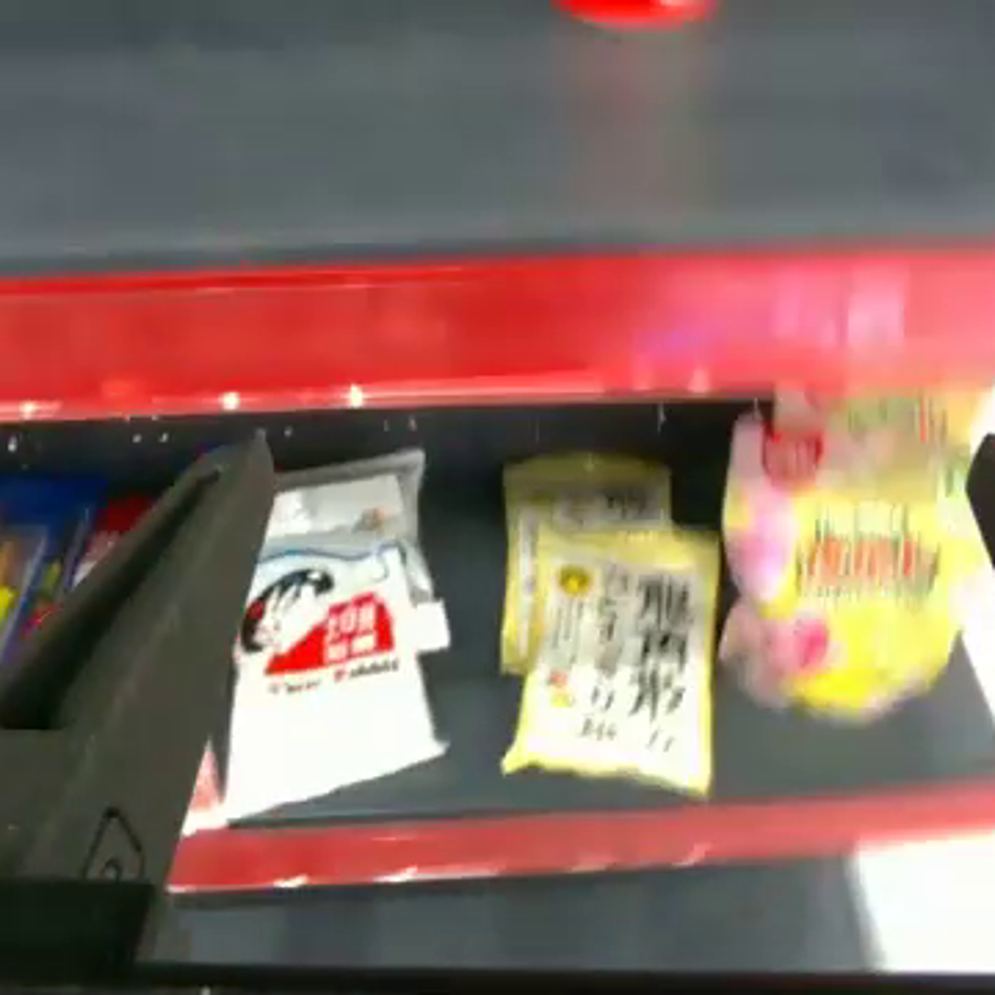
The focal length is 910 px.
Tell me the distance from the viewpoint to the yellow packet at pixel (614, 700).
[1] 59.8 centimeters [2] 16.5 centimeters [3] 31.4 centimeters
1
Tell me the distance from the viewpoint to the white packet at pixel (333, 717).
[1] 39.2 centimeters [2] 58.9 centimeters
2
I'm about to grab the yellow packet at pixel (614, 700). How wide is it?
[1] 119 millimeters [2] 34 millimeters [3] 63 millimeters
1
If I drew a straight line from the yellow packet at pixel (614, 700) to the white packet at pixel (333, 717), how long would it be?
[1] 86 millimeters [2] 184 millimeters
2
